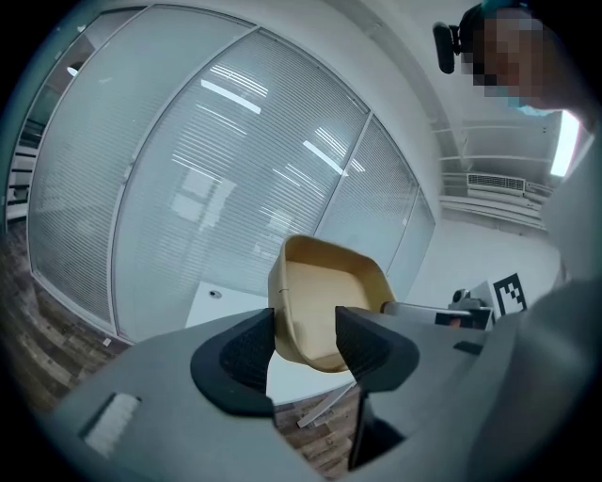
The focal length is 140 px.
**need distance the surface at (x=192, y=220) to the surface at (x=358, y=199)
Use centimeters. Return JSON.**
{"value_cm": 108.5}

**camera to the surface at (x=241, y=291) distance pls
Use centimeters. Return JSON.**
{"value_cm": 79.4}

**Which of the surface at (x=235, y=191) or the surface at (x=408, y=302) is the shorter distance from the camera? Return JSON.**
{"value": "surface at (x=235, y=191)"}

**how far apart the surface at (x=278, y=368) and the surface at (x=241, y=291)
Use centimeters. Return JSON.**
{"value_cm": 49.5}

